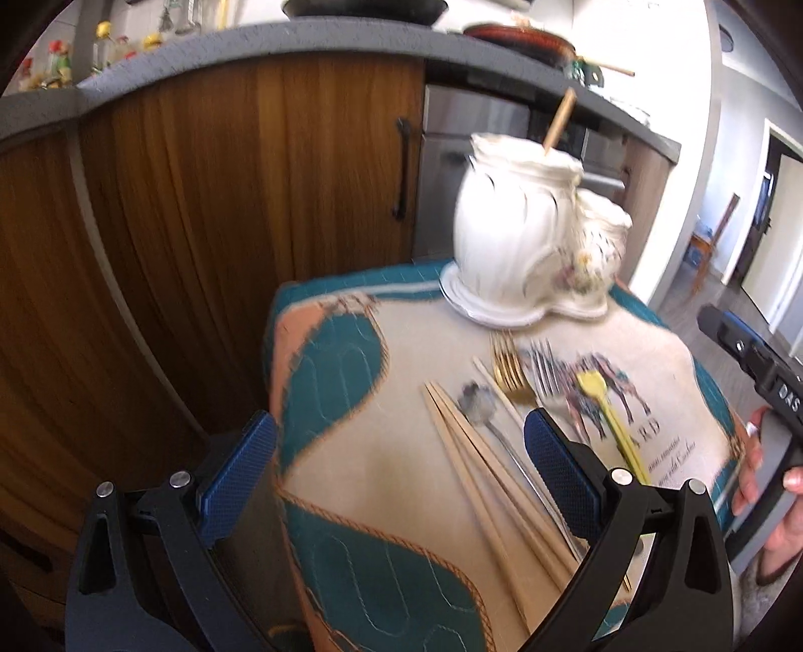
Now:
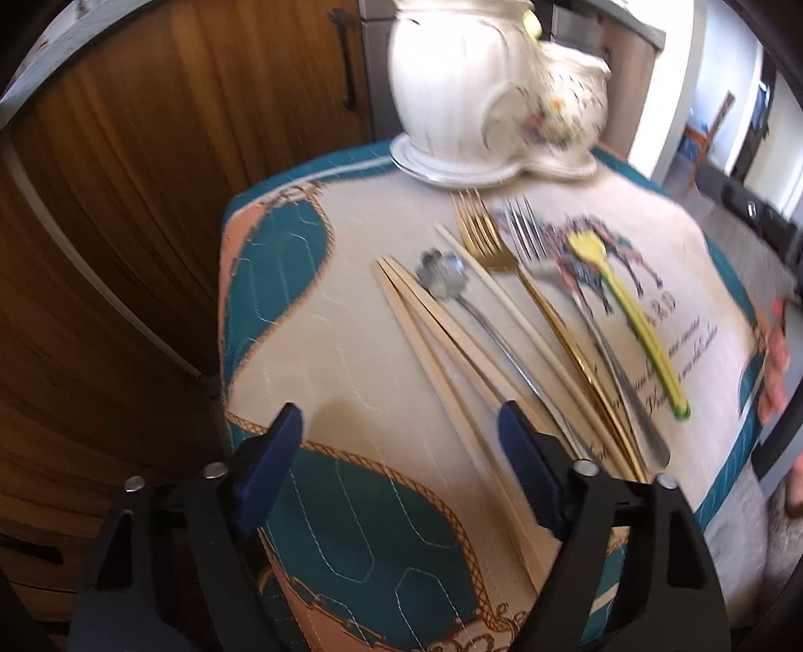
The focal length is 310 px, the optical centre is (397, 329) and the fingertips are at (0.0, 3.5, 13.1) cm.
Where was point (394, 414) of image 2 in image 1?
[433, 510]
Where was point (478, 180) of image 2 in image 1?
[512, 322]
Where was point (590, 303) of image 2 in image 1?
[588, 430]
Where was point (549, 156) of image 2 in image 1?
[571, 300]
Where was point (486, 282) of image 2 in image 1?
[510, 411]
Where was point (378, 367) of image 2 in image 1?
[423, 473]
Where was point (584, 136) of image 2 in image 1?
[602, 284]
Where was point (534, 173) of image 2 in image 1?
[556, 314]
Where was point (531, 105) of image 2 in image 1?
[565, 261]
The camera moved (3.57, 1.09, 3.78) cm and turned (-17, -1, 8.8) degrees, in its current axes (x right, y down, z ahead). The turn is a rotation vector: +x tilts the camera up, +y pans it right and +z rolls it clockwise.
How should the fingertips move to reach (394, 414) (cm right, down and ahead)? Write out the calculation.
Match in image 1: (433, 510)
Lens distortion: too large to triangulate
Estimated depth ≈ 13.0 cm
Right of the camera = (x − centre x) × depth ÷ focal length = (394 − 397) × 13.0 ÷ 310 = -0.1 cm
Down from the camera = (y − centre y) × depth ÷ focal length = (414 − 329) × 13.0 ÷ 310 = 3.6 cm
From the fingertips = (right, down, depth) − fingertips = (-0.1, 3.6, 13.0) − (0.0, 3.5, 13.1) = (-0.1, 0.1, -0.1) cm
Is that point where the fingertips would close? yes
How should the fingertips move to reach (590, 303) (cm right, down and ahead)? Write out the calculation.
Match in image 1: (588, 430)
Lens distortion: too large to triangulate
Estimated depth ≈ 15.5 cm
Right of the camera ≈ 11.3 cm
Down from the camera ≈ -1.5 cm
From the fingertips = (right, down, depth) − fingertips = (11.3, -1.5, 15.5) − (0.0, 3.5, 13.1) = (11.3, -5.0, 2.4) cm
Is that point where the fingertips would close? no
